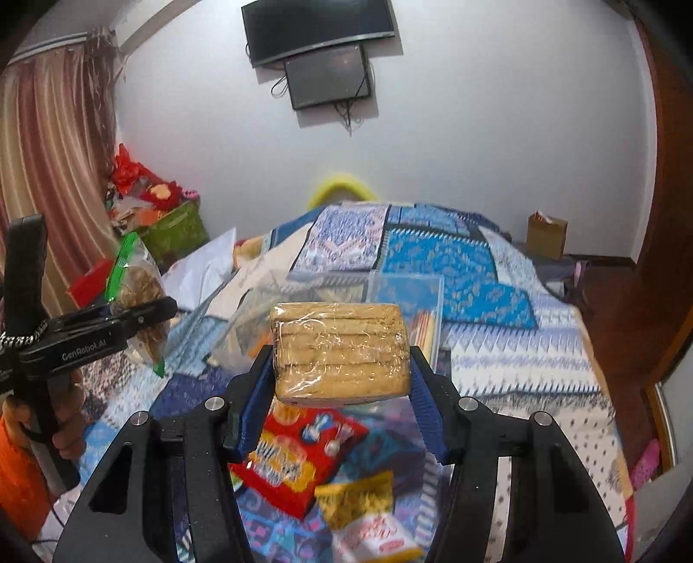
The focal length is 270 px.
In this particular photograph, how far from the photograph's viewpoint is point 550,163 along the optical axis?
3.214ft

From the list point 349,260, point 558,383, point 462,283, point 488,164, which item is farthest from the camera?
point 488,164

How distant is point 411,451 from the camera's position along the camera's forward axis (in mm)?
212

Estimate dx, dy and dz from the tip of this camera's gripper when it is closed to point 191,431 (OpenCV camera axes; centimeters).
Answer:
(-4.2, 0.3, -7.1)

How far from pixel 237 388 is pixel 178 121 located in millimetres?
1919

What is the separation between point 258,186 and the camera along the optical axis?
1.472 m

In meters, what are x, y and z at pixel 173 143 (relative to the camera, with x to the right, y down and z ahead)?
(-1.121, -0.974, 1.372)

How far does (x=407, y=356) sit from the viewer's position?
0.101 meters

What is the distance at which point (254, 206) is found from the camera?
1555mm

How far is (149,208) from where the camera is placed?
1257 millimetres

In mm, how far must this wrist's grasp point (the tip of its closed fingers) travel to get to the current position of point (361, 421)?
166

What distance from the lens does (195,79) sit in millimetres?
1091

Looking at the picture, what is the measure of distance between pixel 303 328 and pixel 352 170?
4.500ft

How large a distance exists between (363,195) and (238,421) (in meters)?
1.410

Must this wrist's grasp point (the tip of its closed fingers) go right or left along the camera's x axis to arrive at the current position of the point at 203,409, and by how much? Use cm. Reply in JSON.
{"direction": "left", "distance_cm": 4.2}

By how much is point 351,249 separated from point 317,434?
376mm

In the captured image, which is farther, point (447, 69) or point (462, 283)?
point (447, 69)

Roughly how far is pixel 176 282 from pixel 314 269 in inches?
28.14

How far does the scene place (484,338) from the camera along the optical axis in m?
0.309

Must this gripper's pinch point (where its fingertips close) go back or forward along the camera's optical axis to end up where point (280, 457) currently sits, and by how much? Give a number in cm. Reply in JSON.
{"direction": "forward", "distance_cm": 6.7}

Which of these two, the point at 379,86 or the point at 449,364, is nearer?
the point at 449,364

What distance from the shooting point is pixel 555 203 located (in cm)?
109.2

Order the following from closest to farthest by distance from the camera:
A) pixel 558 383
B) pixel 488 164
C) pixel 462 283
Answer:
1. pixel 558 383
2. pixel 462 283
3. pixel 488 164

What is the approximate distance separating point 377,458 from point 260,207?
1.577 meters

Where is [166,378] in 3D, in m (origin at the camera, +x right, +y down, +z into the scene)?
(-0.300, 0.158, 0.378)

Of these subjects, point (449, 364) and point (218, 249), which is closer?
point (449, 364)

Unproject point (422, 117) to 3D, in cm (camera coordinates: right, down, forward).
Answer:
(40.4, -82.3, 106.4)
